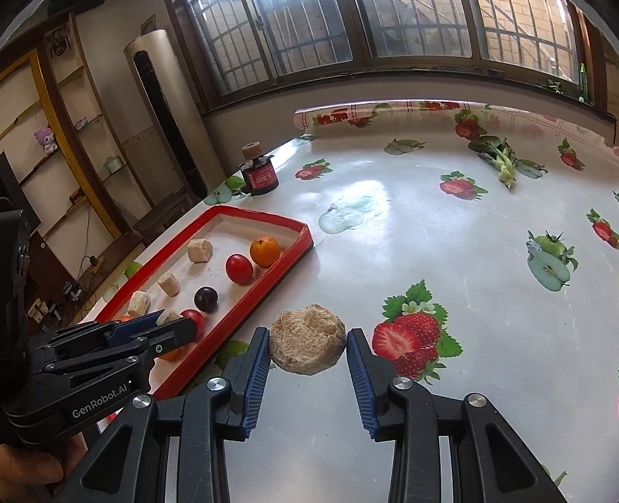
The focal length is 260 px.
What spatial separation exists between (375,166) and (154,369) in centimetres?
44.9

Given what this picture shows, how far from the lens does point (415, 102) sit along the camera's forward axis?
439 millimetres

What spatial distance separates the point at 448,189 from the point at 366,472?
1.160ft

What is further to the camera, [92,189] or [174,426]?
[92,189]

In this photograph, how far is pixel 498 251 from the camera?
22.5cm

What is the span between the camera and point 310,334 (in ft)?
0.361

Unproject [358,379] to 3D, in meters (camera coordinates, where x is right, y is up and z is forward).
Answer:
(0.019, -0.048, 0.087)

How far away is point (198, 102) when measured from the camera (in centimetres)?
174.6

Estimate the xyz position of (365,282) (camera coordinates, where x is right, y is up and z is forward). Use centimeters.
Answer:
(5.4, -3.0, 24.5)

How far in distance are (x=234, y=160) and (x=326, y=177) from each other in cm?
187.9

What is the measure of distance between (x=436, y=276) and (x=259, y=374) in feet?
0.650

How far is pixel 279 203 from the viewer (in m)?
0.411

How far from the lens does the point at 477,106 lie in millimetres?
378

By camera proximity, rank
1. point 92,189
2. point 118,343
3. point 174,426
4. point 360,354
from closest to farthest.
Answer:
point 174,426
point 360,354
point 118,343
point 92,189

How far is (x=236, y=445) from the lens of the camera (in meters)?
0.151

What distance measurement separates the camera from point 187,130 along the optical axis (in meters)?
1.637

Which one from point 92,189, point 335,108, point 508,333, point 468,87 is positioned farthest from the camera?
point 92,189

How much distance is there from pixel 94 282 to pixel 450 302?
1963 millimetres

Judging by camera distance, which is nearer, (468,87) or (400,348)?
(400,348)

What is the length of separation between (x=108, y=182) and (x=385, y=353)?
2.174 meters

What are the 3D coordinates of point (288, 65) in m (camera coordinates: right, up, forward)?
(-0.138, 1.307, 1.457)

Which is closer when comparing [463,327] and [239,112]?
[463,327]

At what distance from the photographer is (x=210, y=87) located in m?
1.720
